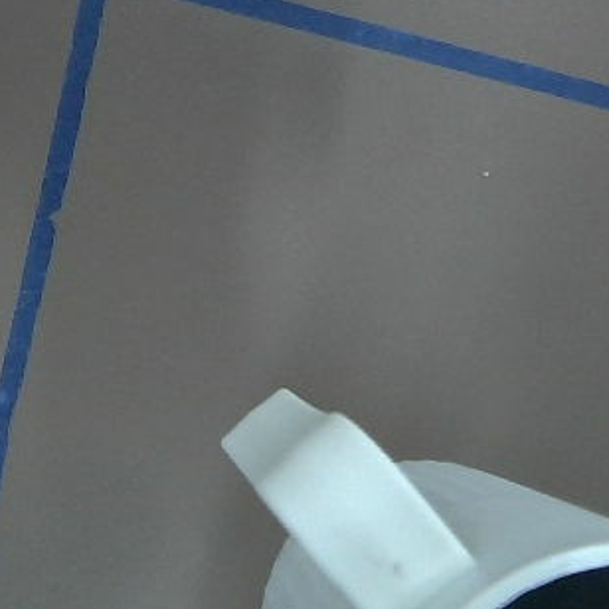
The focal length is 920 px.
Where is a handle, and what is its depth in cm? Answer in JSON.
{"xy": [327, 481], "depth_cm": 16.2}
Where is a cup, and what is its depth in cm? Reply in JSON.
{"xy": [432, 580], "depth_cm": 15.9}
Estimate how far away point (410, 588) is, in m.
0.16
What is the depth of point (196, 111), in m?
0.38
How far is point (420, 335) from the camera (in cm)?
41.5
